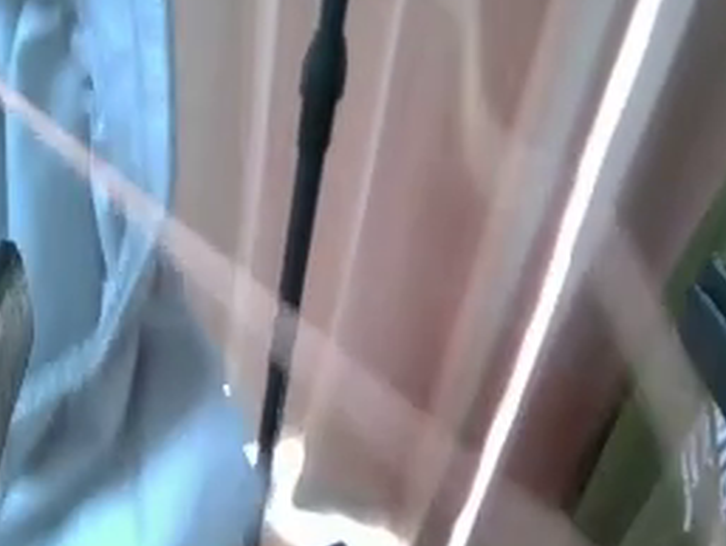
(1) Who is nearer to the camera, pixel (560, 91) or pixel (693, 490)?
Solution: Pixel (693, 490).
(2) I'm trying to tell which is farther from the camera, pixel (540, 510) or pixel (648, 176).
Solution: Pixel (540, 510).
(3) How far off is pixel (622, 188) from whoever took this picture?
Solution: 71.8 cm.
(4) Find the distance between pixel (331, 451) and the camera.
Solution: 124.4 cm.
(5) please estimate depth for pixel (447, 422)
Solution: 103.0 cm.
